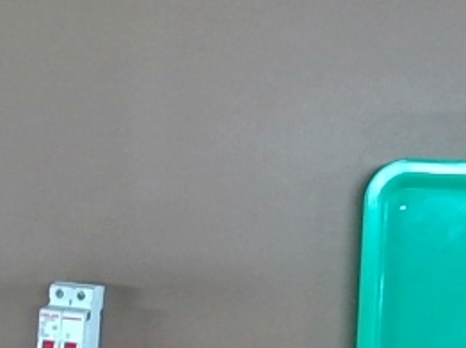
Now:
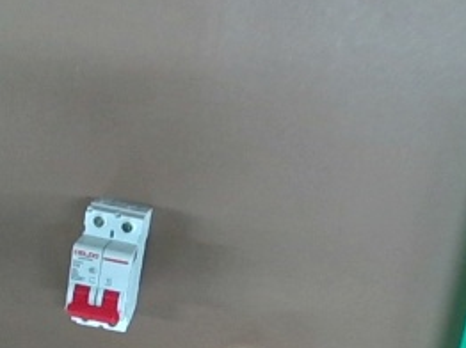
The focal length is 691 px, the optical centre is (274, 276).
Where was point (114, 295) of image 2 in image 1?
[73, 345]
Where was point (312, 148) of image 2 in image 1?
[219, 226]
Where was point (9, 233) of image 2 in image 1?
out of view
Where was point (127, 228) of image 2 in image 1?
[81, 296]
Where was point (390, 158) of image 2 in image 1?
[280, 227]
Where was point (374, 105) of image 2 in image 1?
[261, 189]
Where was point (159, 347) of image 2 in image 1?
out of view
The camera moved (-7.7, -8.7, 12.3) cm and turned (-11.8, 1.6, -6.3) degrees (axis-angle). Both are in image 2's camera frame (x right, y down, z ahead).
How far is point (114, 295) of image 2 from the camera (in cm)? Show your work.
Same point in image 1: (73, 345)
Lens distortion: small
Corrected for the turn = (73, 345) rotated by (11.8, -1.6, 6.3) degrees = (52, 179)
Shift in y = 179 − 295 = -116 px
Pixels from centre = 179 − 276 = -97 px
Depth = (focal length × move down − pixels from centre × move ahead) ÷ shift = (691 × (-8.7) − (-97) × 12.3) ÷ (-116) = (-6011.7 − (-1193.1)) ÷ (-116) = -4818.6 ÷ (-116) = 41.5 cm
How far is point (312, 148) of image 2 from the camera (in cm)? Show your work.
Same point in image 1: (219, 226)
Lens distortion: small
Corrected for the turn = (219, 226) rotated by (11.8, -1.6, 6.3) degrees = (211, 71)
Shift in x = 211 − 312 = -101 px
Pixels from centre = 211 − 274 = -63 px
Depth = (focal length × move right − pixels from centre × move ahead) ÷ shift = (691 × (-7.7) − (-63) × 12.3) ÷ (-101) = (-5320.7 − (-774.9)) ÷ (-101) = -4545.8 ÷ (-101) = 45.0 cm
